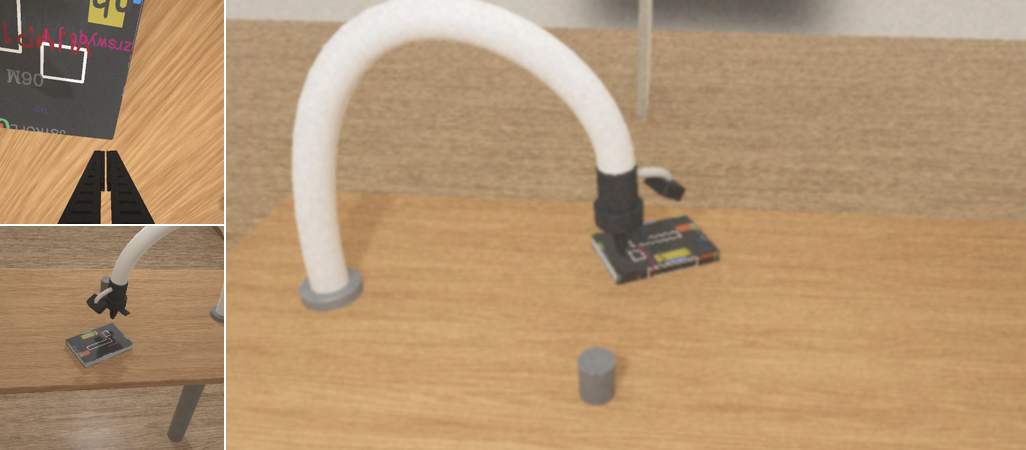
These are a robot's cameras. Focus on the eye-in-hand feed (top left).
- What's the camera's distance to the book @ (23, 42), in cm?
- 10.6 cm
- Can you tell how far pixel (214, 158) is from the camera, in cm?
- 18.6 cm
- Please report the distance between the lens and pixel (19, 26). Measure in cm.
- 10.2 cm
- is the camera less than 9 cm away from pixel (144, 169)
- No
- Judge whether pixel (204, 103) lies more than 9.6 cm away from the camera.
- Yes
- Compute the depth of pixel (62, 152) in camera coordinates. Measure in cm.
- 17.0 cm
